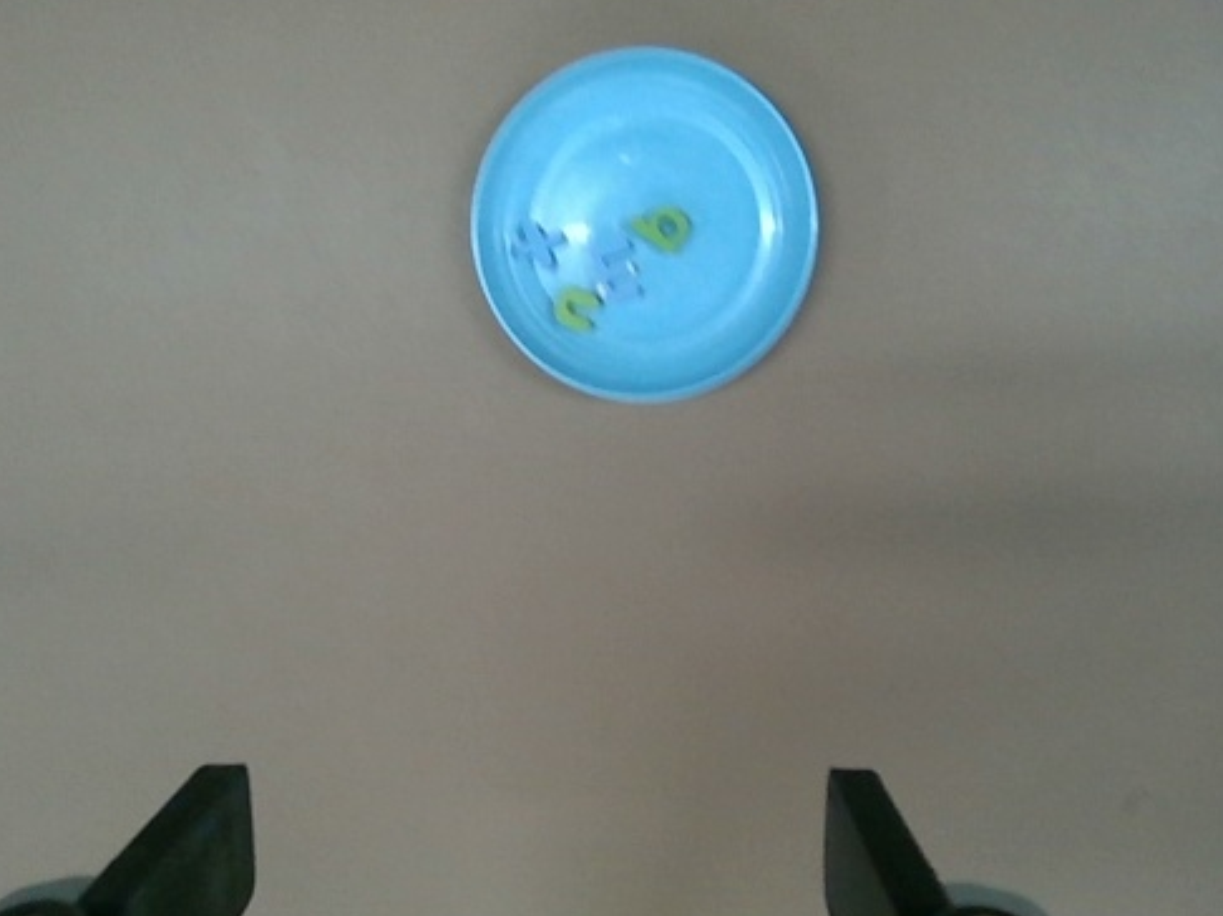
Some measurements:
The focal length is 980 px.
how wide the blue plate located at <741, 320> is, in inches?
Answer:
7.9
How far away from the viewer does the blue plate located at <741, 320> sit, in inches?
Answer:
22.9
